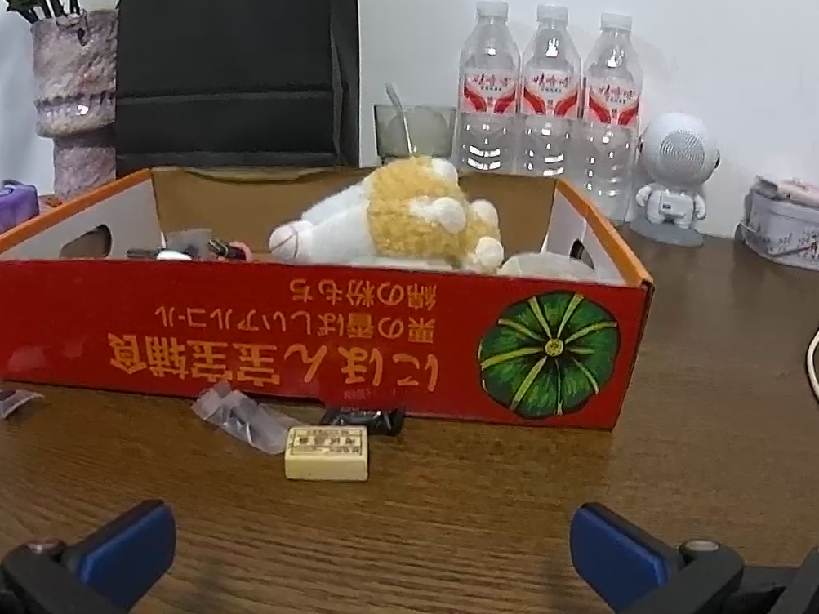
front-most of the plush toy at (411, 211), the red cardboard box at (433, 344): The red cardboard box
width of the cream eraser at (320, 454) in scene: 1.2 in
